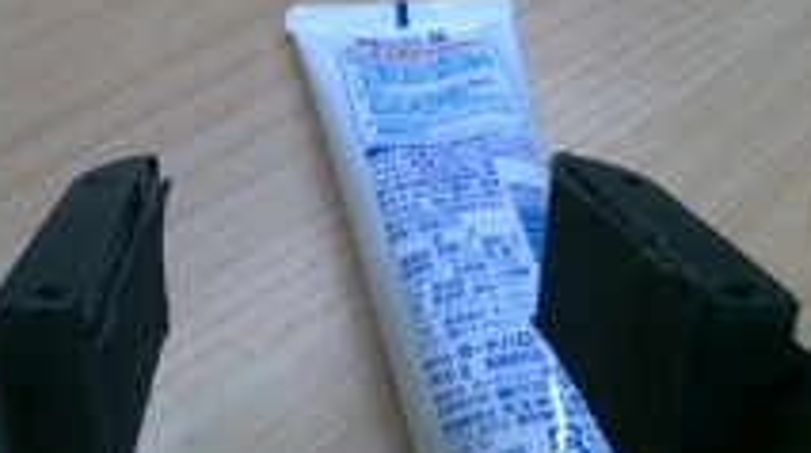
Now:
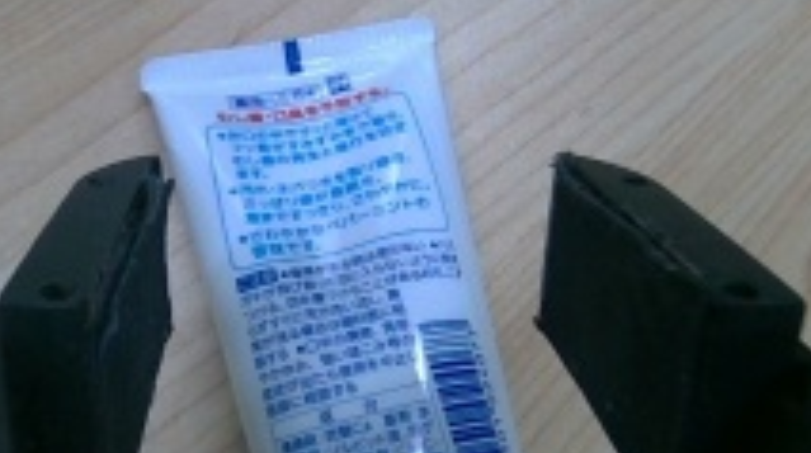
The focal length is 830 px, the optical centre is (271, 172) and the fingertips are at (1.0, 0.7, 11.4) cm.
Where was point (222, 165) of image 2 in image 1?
[351, 78]
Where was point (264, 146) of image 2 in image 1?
[382, 70]
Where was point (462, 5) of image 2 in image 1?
out of view
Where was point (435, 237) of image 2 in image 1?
[518, 134]
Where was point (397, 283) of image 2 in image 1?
[490, 157]
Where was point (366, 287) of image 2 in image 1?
[465, 159]
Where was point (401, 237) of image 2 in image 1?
[491, 129]
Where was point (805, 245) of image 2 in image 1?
[810, 191]
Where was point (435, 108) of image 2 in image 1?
[515, 54]
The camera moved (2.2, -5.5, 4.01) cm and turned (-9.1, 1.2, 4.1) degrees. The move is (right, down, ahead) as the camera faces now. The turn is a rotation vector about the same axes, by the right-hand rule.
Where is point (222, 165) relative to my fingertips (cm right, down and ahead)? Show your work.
Match in image 1: (351, 78)
Lens distortion: small
Corrected for the turn = (351, 78) rotated by (9.1, -1.2, -4.1) degrees = (324, -64)
Parallax in y = -64 - 165 = -229 px
Pixels from centre = -64 - 172 = -236 px
Depth = (focal length * move down - pixels from centre * move ahead) / parallax = (830 * (-5.5) - (-236) * 4.01) / (-229) = (-4565 - (-946.36)) / (-229) = -3618.64 / (-229) = 15.8 cm
Right of the camera = (x - centre x) * depth / focal length = (222 - 271) * 15.8 / 830 = -0.9 cm
Down from the camera = (y - centre y) * depth / focal length = (165 - 172) * 15.8 / 830 = -0.1 cm
From the fingertips = (right, down, depth) - fingertips = (-0.9, -0.1, 15.8) - (1.0, 0.7, 11.4) = (-1.9, -0.8, 4.4) cm
Is that point where the fingertips would close? no
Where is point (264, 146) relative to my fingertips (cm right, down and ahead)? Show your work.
Match in image 1: (382, 70)
Lens distortion: small
Corrected for the turn = (382, 70) rotated by (9.1, -1.2, -4.1) degrees = (355, -75)
Parallax in y = -75 - 146 = -221 px
Pixels from centre = -75 - 172 = -247 px
Depth = (focal length * move down - pixels from centre * move ahead) / parallax = (830 * (-5.5) - (-247) * 4.01) / (-221) = (-4565 - (-990.47)) / (-221) = -3574.53 / (-221) = 16.2 cm
Right of the camera = (x - centre x) * depth / focal length = (264 - 271) * 16.2 / 830 = -0.1 cm
Down from the camera = (y - centre y) * depth / focal length = (146 - 172) * 16.2 / 830 = -0.5 cm
From the fingertips = (right, down, depth) - fingertips = (-0.1, -0.5, 16.2) - (1.0, 0.7, 11.4) = (-1.1, -1.2, 4.8) cm
Is that point where the fingertips would close? no
